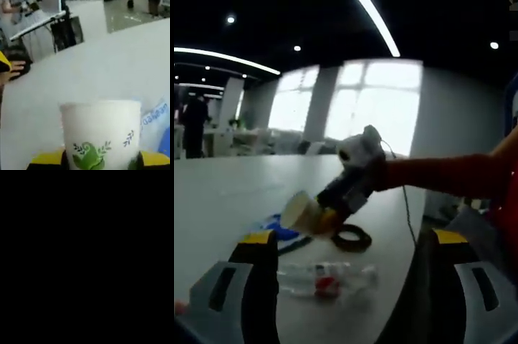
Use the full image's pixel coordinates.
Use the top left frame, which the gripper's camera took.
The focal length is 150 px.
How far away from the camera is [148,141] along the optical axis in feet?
0.680

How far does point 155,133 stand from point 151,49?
0.328 meters

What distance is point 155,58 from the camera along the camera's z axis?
40.0 cm

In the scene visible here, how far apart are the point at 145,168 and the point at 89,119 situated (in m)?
0.049

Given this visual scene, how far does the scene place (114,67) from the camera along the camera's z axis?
412 mm

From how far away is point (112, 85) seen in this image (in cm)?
35.1

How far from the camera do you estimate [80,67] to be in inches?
17.96

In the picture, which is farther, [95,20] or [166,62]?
[95,20]

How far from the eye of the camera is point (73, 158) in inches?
3.56

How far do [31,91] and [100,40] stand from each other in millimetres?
349

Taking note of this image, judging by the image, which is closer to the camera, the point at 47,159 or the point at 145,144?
the point at 47,159

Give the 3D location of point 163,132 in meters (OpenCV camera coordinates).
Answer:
(0.130, 0.080, 0.211)

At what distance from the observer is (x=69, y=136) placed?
9.4cm

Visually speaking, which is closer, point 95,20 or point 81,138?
point 81,138

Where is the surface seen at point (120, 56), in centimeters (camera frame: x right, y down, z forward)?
(11.1, -9.4, 45.4)

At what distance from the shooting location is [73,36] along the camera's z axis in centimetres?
86.0

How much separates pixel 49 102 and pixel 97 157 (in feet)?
0.953
